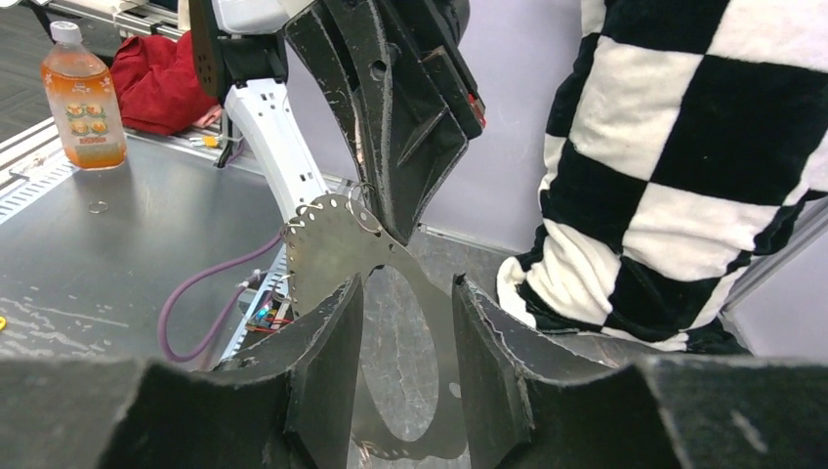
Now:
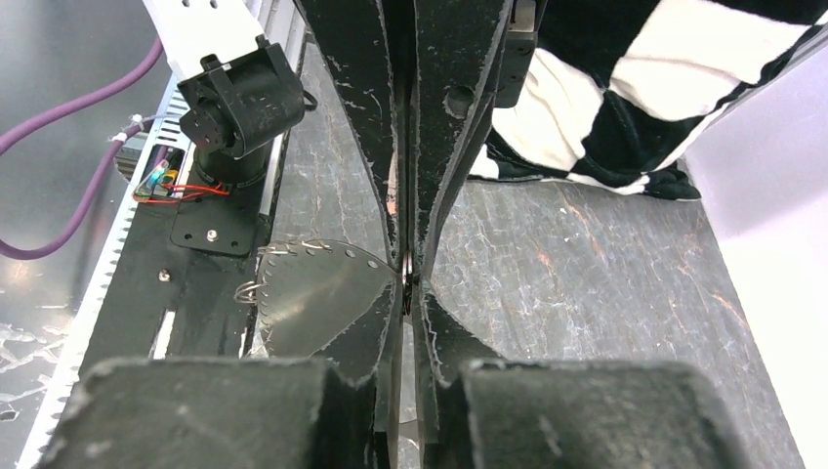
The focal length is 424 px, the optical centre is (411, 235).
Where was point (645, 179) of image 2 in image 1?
[684, 336]
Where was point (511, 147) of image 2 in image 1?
[546, 302]
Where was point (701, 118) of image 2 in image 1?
[717, 280]
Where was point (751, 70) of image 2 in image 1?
[743, 240]
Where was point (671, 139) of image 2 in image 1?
[694, 298]
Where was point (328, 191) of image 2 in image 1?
[388, 332]
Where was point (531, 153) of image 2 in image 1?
[564, 308]
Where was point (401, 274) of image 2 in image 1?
moved
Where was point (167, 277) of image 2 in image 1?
hidden
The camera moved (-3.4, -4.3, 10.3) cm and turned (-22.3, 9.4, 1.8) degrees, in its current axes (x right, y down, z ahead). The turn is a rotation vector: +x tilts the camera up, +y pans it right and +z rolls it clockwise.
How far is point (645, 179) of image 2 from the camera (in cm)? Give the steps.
In image 1: (684, 336)
Lens distortion: small
With the camera's turn undone = (684, 336) rotated by (22.3, -9.4, -1.8) degrees = (592, 160)
Parallax in x = 592 − 645 = -53 px
Pixels from centre = 592 − 411 = 181 px
Depth = (focal length × move right − pixels from centre × move ahead) / parallax = (424 × (-3.4) − 181 × 10.3) / (-53) = (-1441.6 − 1864.3) / (-53) = -3305.9 / (-53) = 62.4 cm
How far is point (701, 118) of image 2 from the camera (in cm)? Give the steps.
In image 1: (717, 280)
Lens distortion: small
With the camera's turn undone = (717, 280) rotated by (22.3, -9.4, -1.8) degrees = (629, 107)
Parallax in x = 629 − 701 = -72 px
Pixels from centre = 629 − 411 = 218 px
Depth = (focal length × move right − pixels from centre × move ahead) / parallax = (424 × (-3.4) − 218 × 10.3) / (-72) = (-1441.6 − 2245.4) / (-72) = -3687 / (-72) = 51.2 cm
